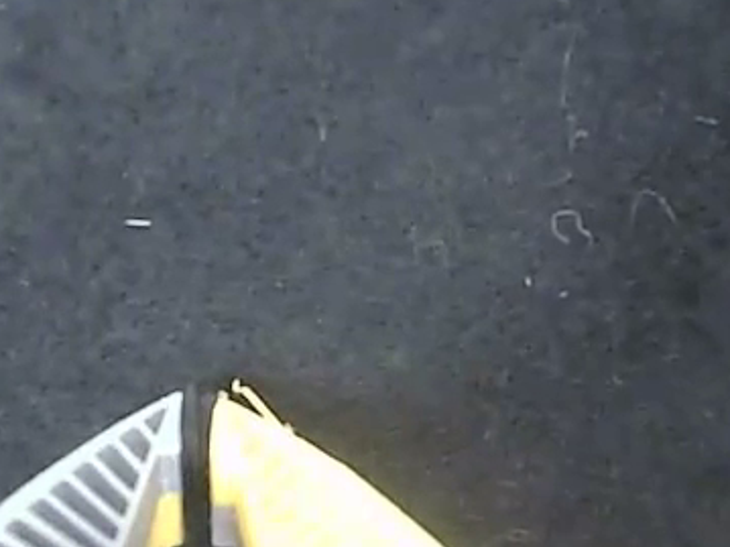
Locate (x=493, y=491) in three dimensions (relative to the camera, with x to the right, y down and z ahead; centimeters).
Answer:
(1.8, 3.1, 13.6)

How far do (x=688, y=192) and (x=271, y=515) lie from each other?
70mm

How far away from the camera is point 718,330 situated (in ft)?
0.444

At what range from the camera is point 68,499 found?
101 mm

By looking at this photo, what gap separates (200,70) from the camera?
0.118m

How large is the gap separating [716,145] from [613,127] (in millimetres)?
14

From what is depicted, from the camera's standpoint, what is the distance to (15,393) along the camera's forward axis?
12.3cm

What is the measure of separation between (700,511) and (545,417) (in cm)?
2.8

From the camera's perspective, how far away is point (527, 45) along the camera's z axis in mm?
123

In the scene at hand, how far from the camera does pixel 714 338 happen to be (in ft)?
0.444

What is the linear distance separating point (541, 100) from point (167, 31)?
0.049 meters

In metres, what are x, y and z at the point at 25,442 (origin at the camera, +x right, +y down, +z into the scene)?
(-0.047, 0.024, 0.125)

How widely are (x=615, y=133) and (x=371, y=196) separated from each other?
0.107 ft

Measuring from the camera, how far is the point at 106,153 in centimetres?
11.8

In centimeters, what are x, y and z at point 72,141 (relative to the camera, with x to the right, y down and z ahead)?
(-3.8, -1.7, 11.7)

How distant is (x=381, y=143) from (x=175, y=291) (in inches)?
1.33

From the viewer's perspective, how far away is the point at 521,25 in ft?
0.400

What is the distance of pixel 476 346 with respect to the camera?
13.0 centimetres
